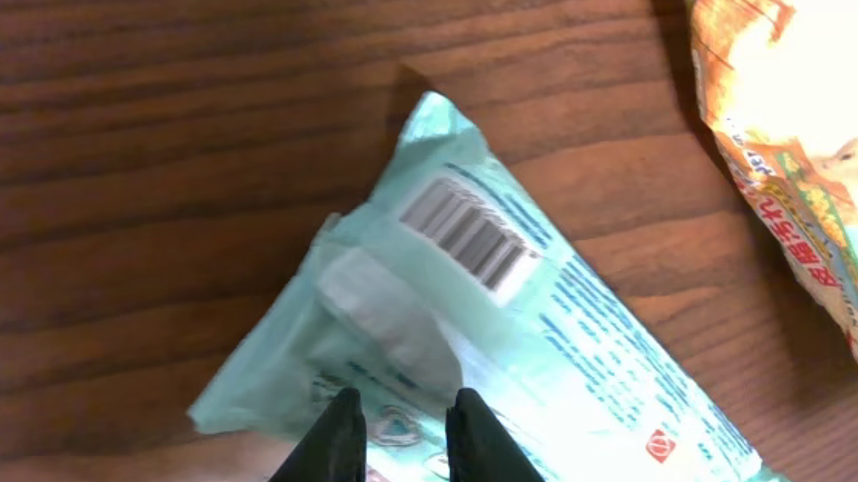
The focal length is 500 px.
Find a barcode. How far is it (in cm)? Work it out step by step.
Location: (449, 214)
Edges: (421, 194), (515, 267)
Span in pixels = sqrt((515 - 421)^2 + (267 - 194)^2) = 119 px
Real span: about 2.4 cm
Depth = focal length * real span / span in pixels = 500 * 2.4 / 119 = 10.1 cm
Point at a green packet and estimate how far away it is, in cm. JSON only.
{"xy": [445, 299], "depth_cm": 9.6}
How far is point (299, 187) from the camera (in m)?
0.11
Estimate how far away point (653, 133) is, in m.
0.14
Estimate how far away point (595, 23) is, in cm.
13.5
